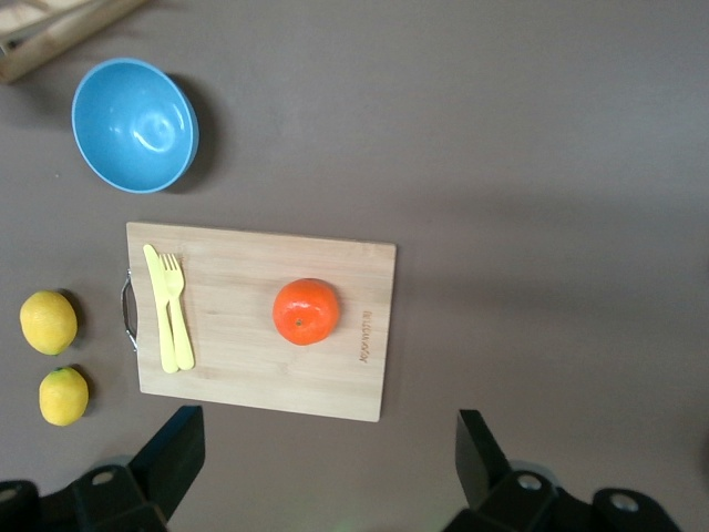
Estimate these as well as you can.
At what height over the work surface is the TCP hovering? The fingertips are 365 millimetres off the work surface.
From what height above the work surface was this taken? The camera is 504 millimetres above the work surface.
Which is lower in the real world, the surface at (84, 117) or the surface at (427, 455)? Of the surface at (84, 117) and the surface at (427, 455), the surface at (427, 455) is lower.
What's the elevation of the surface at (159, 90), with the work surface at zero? Relative to the work surface, the height of the surface at (159, 90) is 27 millimetres.
